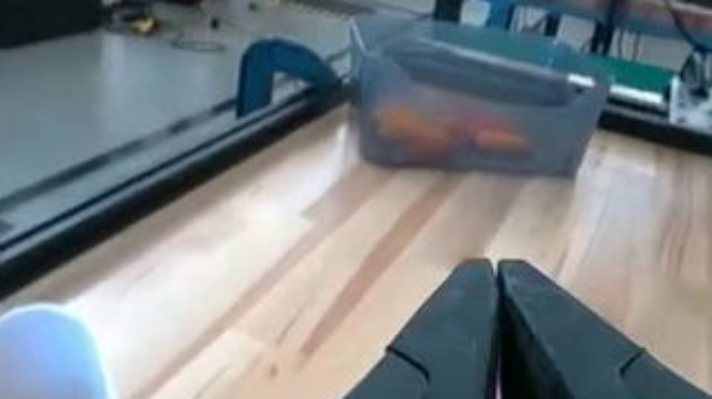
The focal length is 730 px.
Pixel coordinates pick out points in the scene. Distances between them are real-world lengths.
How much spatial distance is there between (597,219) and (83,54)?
10.871 ft

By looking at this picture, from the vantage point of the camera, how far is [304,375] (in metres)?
0.325

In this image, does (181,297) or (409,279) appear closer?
(181,297)

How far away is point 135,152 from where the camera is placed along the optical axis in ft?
8.441

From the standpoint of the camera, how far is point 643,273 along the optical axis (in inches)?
17.14

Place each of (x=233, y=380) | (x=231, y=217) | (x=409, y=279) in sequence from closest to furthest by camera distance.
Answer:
(x=233, y=380) < (x=409, y=279) < (x=231, y=217)

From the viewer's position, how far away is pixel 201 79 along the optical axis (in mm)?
3311

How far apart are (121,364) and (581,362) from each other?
0.284 m

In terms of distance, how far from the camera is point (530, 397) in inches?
3.16

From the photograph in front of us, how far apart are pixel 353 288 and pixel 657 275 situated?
0.633ft

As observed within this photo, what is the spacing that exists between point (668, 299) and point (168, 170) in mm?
310

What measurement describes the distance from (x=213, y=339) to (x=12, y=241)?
0.110 metres

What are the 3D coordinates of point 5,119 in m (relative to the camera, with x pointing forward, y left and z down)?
(2.691, 1.231, -0.288)

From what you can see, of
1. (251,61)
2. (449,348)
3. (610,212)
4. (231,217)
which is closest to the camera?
(449,348)

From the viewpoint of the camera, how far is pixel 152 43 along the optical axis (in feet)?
12.096

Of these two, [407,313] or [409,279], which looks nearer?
[407,313]

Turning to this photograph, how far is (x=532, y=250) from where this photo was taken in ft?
1.468

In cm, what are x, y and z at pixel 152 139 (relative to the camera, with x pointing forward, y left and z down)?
(268.7, 72.1, -21.9)

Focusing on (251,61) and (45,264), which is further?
(251,61)

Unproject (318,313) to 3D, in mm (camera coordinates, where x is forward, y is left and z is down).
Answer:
(367, 18, 56)

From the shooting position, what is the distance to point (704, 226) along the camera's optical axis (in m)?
0.504

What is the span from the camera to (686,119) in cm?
65.6
